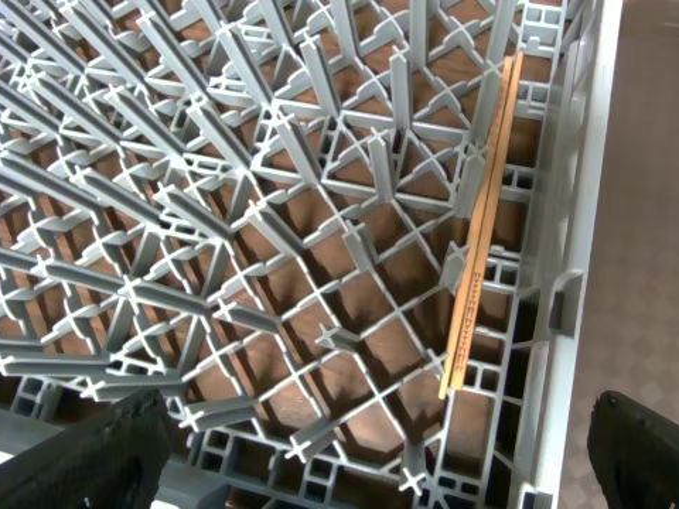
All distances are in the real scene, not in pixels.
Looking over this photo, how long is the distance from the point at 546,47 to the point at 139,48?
31.8 cm

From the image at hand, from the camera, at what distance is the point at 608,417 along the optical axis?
8.4 cm

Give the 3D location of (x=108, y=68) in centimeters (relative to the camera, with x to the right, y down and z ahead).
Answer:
(-18.6, -15.1, 38.4)

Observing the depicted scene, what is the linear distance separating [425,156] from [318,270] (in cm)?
10.8

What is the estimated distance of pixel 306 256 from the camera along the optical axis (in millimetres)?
324

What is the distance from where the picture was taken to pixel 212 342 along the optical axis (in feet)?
1.005

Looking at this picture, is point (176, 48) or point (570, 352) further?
point (176, 48)

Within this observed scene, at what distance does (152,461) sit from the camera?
0.311ft

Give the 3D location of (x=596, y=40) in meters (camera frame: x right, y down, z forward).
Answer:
(0.137, -0.115, 0.234)

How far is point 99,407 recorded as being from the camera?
31.6cm

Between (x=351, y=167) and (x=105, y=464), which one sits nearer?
(x=105, y=464)

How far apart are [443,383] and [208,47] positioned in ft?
1.010

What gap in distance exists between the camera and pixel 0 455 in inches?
9.98

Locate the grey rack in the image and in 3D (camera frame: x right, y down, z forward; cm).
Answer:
(555,289), at (10.7, 1.7, 21.9)

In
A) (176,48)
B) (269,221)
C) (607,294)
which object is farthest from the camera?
(176,48)

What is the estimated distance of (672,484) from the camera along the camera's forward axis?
0.218 ft

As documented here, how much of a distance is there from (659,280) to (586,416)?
10.0 centimetres

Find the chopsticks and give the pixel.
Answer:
(480,233)

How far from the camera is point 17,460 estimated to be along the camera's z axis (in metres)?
0.068
